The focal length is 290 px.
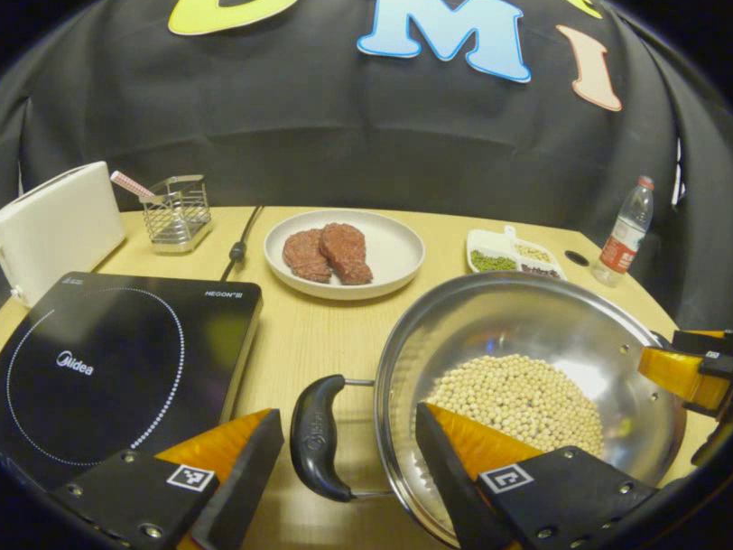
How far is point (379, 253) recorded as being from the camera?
433 mm

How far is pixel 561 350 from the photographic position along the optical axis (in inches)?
9.30

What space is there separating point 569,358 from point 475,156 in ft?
1.564

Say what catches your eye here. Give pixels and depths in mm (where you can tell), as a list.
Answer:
- wire holder [176,210]
- white toaster [53,225]
- shiny steel pot [540,341]: 245 mm
- black cable [237,248]
- black induction cooktop [108,365]

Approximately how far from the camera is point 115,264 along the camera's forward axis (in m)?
0.359

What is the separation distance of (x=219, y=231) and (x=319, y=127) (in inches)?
11.47

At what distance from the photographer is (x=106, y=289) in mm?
223

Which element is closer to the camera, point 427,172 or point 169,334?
point 169,334

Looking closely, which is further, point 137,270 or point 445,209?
point 445,209

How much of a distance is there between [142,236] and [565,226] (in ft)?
3.259

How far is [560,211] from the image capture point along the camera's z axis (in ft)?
1.952

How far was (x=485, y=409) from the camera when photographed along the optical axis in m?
0.195

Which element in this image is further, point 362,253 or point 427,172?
point 427,172

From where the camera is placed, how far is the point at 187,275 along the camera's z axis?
14.12 inches

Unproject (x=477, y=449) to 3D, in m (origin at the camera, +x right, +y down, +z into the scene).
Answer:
(0.046, 0.078, 0.089)

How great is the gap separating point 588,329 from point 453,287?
0.168 metres

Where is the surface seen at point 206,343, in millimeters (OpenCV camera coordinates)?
(-126, 62, 196)

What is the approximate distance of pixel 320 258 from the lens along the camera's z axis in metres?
0.387
